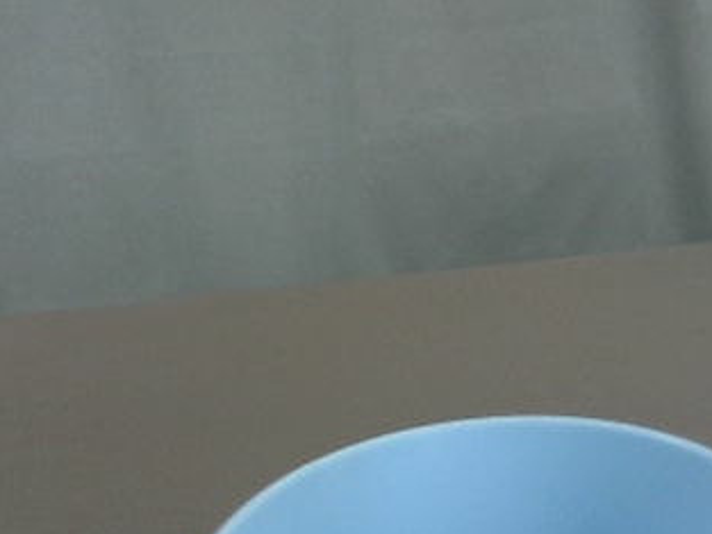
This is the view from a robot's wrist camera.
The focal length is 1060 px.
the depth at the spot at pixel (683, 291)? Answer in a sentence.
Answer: Along the camera's viewing axis, the spot at pixel (683, 291) is 518 mm out.
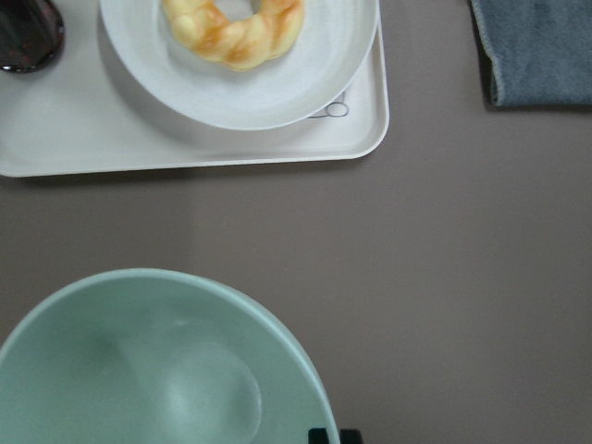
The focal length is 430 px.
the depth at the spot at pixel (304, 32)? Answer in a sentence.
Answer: Along the camera's viewing axis, the spot at pixel (304, 32) is 328 mm out.
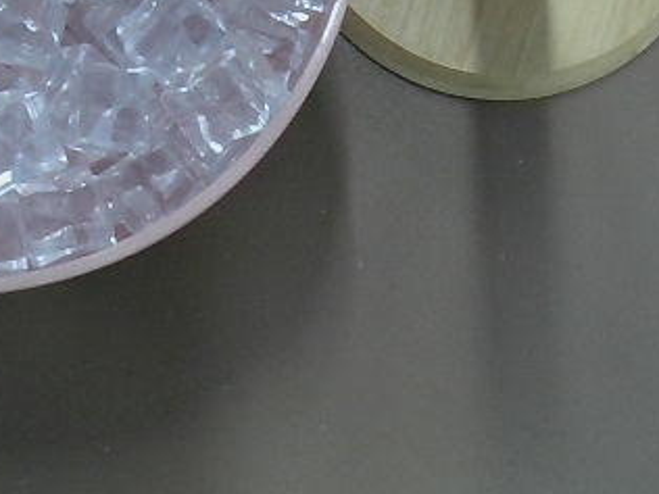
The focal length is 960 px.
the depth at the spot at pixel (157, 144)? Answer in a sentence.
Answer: Along the camera's viewing axis, the spot at pixel (157, 144) is 263 mm out.
